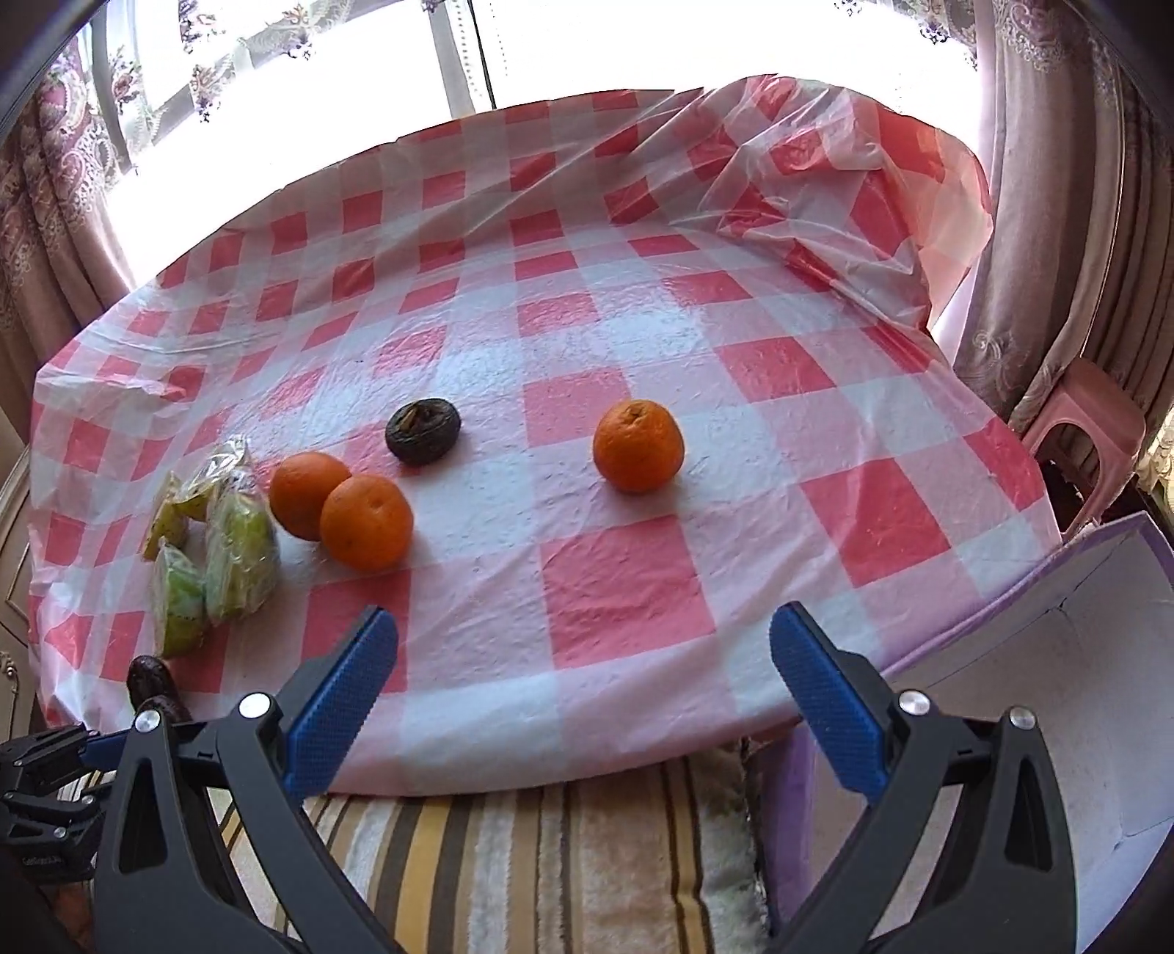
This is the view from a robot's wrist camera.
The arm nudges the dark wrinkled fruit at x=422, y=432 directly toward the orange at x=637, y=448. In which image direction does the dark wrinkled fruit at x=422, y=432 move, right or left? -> right
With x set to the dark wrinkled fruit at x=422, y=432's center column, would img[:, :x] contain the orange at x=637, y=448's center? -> no
